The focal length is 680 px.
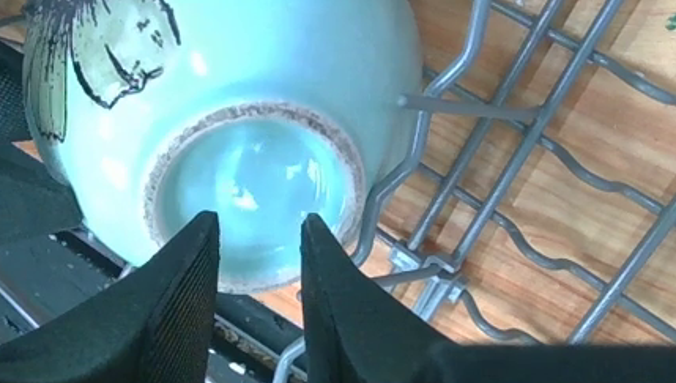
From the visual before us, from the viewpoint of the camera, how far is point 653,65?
19.6 cm

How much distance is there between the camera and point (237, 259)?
16.7 cm

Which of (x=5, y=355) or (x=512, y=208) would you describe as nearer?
(x=5, y=355)

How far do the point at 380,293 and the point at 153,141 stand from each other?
75mm

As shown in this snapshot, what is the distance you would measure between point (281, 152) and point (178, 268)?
0.191ft

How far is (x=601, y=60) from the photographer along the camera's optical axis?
0.20 meters

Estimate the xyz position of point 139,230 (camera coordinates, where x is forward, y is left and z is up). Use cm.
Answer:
(16.3, 4.9, -1.0)

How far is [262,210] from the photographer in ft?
0.54

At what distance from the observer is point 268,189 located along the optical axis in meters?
0.16

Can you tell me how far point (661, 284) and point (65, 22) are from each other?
18.4 cm

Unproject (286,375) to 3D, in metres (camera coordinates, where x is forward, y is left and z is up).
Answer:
(0.285, 0.022, -0.076)

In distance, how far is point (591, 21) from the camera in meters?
0.20

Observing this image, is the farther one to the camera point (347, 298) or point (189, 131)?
point (189, 131)

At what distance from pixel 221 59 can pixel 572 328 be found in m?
0.15

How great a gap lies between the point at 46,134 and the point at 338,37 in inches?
3.14

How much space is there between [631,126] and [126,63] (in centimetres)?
14.3

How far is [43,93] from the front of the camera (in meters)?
0.17

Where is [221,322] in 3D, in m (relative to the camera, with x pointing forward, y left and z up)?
(0.299, 0.052, -0.057)

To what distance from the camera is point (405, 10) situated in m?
0.18

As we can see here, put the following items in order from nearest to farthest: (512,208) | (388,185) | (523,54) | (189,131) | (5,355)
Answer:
1. (5,355)
2. (189,131)
3. (388,185)
4. (523,54)
5. (512,208)

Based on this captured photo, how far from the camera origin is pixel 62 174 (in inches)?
6.76

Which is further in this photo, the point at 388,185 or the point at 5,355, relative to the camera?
the point at 388,185

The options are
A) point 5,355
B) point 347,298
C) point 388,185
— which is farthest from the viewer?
point 388,185
